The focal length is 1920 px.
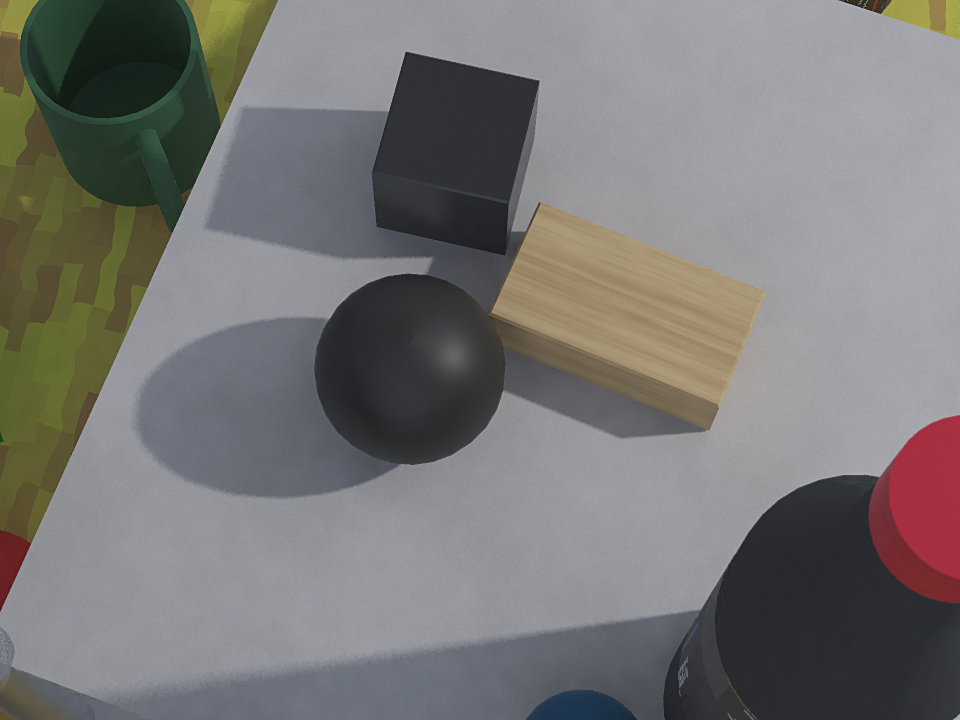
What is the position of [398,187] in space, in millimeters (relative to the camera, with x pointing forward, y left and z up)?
(564, 24, 51)

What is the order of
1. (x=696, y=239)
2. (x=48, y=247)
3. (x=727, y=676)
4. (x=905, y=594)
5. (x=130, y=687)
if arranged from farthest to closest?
(x=48, y=247)
(x=696, y=239)
(x=130, y=687)
(x=727, y=676)
(x=905, y=594)

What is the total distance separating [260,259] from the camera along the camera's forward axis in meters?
0.594

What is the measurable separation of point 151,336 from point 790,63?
0.221m

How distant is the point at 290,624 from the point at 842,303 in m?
0.194

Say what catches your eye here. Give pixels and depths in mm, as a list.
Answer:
- ball [409,369]: 526 mm
- cube [454,152]: 561 mm

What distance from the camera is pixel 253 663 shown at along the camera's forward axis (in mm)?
553

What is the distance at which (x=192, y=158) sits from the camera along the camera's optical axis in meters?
0.875

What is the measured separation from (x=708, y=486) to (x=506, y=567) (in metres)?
0.065

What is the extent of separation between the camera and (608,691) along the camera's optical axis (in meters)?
0.552

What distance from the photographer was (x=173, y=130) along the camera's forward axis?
839 mm

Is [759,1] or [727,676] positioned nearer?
[727,676]

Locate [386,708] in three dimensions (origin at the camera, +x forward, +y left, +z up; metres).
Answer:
(0.549, 0.027, -0.100)

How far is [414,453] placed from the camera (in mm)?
540

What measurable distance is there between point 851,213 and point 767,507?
0.100 meters

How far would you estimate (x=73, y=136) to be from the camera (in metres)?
0.831

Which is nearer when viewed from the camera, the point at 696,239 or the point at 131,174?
the point at 696,239

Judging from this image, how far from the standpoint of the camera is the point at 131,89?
2.980 ft
